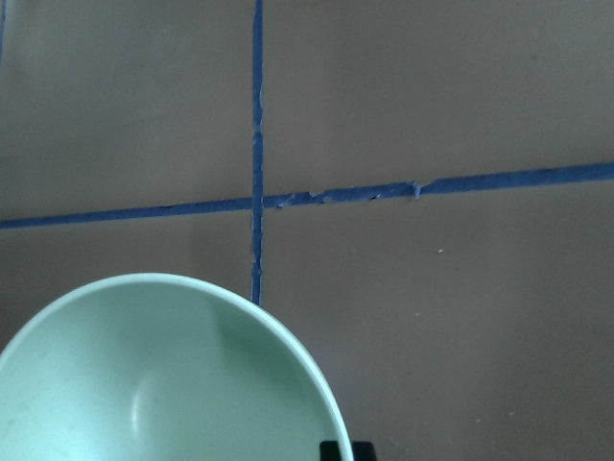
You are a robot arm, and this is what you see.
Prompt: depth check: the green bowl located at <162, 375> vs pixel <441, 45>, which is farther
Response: pixel <441, 45>

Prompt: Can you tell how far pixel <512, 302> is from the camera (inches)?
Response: 10.4 inches

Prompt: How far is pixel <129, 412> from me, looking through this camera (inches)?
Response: 7.4 inches

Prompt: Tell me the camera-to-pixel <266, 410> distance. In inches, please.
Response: 7.3 inches

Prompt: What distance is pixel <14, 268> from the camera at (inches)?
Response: 19.7 inches

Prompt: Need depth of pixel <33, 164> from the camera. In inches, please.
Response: 19.8 inches

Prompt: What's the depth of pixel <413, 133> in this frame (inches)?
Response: 11.9 inches

